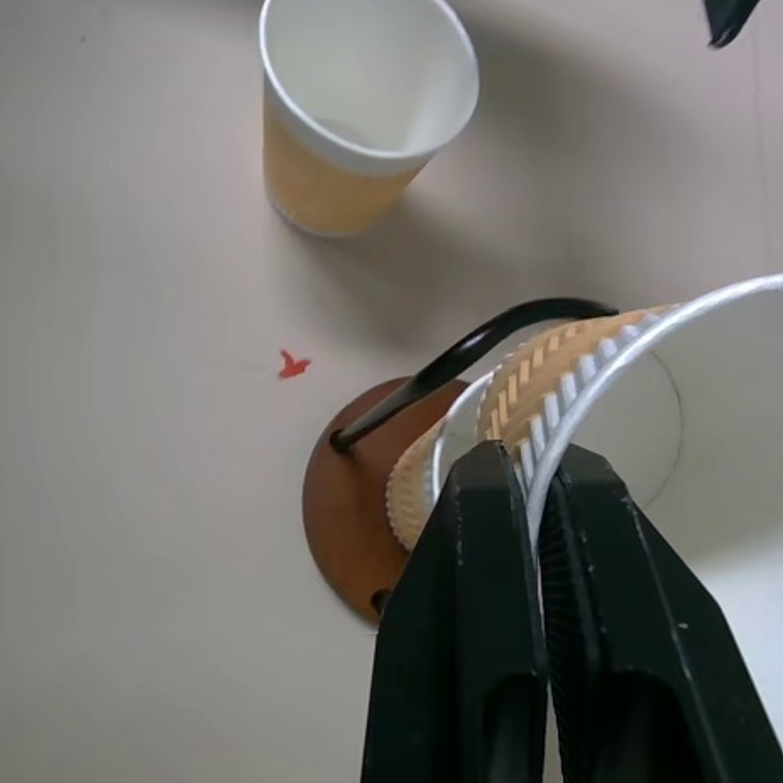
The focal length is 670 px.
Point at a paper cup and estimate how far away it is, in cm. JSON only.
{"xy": [372, 76], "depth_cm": 25.3}
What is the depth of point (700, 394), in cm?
13.3
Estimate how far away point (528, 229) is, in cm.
31.7
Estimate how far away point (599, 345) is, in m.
0.08
